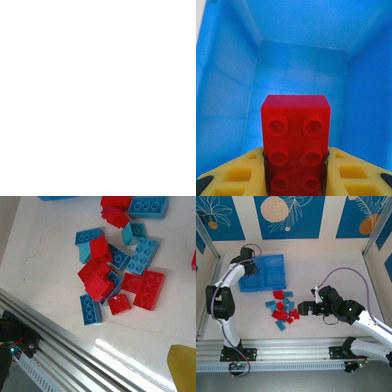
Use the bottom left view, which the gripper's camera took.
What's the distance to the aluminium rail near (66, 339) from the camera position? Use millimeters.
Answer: Relative to the camera, the aluminium rail near (66, 339) sits at a depth of 381 millimeters.
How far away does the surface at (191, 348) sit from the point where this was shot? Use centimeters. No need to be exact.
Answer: The camera is separated from the surface at (191, 348) by 9 centimeters.
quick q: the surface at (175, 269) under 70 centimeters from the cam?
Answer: Yes
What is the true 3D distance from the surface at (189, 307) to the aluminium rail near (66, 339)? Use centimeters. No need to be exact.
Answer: From the surface at (189, 307) to the aluminium rail near (66, 339) it is 27 centimeters.
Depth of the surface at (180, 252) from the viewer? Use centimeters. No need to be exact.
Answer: In camera coordinates, the surface at (180, 252) has a depth of 28 centimeters.
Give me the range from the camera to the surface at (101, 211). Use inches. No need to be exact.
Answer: The distance between the lens and the surface at (101, 211) is 13 inches.
